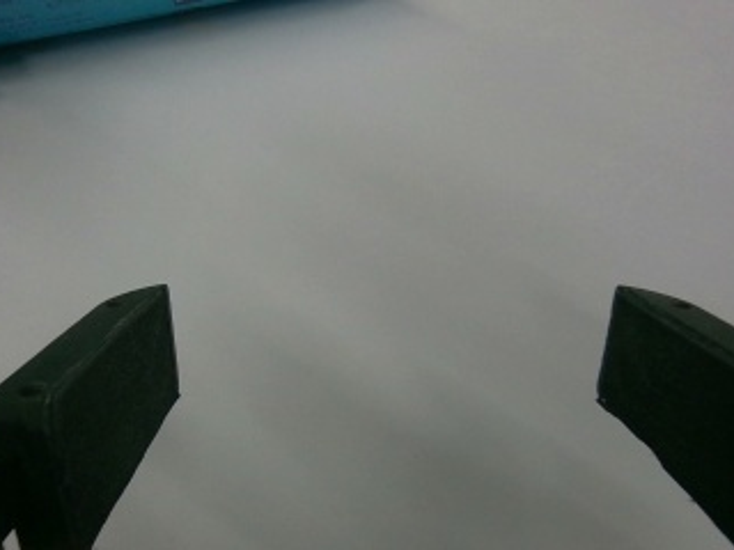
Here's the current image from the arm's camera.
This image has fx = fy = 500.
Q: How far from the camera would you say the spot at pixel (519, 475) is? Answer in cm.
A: 13 centimetres
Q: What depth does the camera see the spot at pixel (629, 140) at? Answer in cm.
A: 20 centimetres
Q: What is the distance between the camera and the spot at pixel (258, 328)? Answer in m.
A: 0.14 metres
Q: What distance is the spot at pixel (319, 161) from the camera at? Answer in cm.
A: 17 centimetres
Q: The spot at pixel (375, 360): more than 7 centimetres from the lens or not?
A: Yes
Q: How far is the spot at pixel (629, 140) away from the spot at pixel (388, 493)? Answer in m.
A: 0.16 metres
